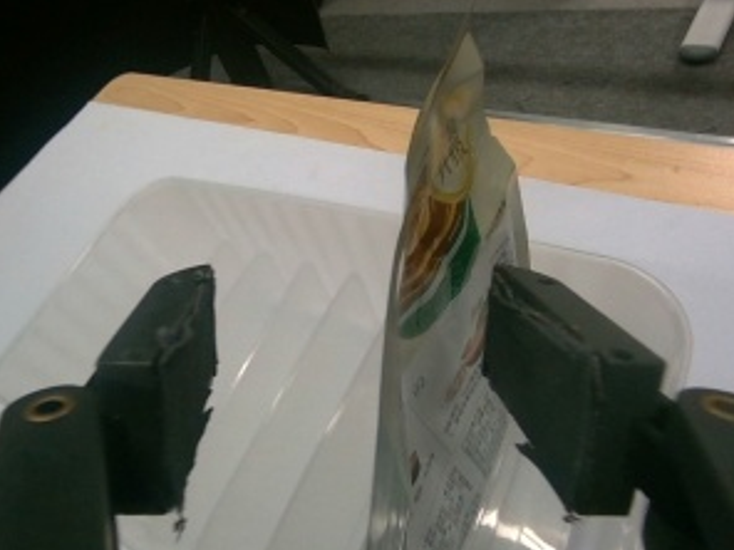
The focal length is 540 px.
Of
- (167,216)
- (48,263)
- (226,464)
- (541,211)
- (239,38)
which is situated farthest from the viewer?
(239,38)

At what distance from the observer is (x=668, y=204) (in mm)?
281

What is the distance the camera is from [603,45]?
51.29 inches

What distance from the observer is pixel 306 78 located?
140.7 cm

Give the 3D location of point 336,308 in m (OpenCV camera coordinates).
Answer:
(-0.015, 0.015, 0.245)

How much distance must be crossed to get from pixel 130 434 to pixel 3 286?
15.95 inches

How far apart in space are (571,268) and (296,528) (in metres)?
0.14

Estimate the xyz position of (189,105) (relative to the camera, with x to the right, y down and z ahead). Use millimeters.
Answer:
(-164, -157, 481)

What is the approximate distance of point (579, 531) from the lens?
21.1 cm

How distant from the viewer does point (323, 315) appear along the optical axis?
24.9cm

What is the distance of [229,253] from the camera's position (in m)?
0.27

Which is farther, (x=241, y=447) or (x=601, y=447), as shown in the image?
(x=241, y=447)

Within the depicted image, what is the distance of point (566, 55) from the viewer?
4.313 ft

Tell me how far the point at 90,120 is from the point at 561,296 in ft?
1.72

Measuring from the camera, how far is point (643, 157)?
1.074ft

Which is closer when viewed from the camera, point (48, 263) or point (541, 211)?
point (541, 211)

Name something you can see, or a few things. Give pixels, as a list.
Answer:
- printed snack pouch (445, 263)

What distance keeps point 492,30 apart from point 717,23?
0.48 meters
